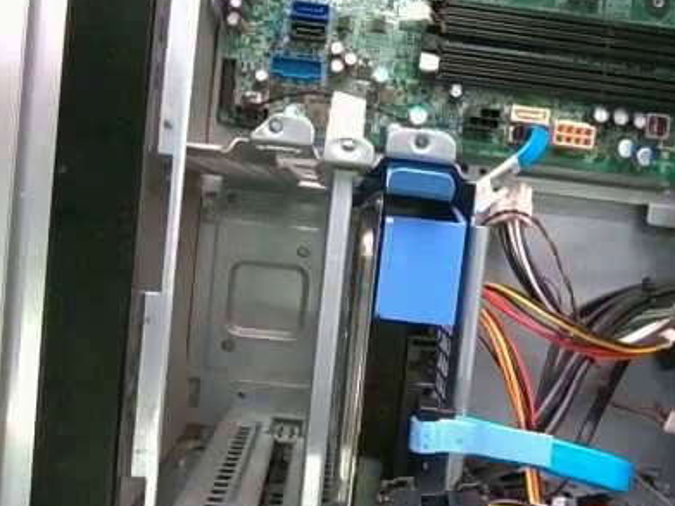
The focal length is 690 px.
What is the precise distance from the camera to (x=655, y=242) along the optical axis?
12.88 inches

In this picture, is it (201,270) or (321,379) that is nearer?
(321,379)

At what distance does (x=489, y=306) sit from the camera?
11.96 inches

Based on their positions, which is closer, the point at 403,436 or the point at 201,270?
the point at 403,436

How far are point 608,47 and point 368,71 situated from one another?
11.0 cm

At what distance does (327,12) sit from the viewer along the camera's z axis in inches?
12.01

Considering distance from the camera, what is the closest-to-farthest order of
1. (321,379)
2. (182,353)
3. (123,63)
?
(123,63) < (321,379) < (182,353)

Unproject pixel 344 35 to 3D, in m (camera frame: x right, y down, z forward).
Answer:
(0.003, -0.098, 0.310)

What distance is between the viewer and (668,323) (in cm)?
28.6

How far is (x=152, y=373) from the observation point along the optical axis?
0.539 feet

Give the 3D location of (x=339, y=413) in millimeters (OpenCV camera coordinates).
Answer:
(1, 43, 184)

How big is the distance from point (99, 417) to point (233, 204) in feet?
0.597

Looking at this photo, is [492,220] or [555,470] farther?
[492,220]

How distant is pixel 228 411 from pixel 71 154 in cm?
20.2

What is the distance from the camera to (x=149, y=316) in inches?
6.43

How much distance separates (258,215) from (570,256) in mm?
153

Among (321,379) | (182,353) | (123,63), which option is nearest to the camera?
(123,63)

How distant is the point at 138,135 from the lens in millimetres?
155

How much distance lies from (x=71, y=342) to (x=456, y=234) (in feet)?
0.313

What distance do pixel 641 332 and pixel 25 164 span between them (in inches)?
11.48

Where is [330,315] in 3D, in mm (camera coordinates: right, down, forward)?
(-2, 16, 177)

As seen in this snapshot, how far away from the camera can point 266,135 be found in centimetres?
17.0

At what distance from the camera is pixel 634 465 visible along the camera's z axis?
33.7cm
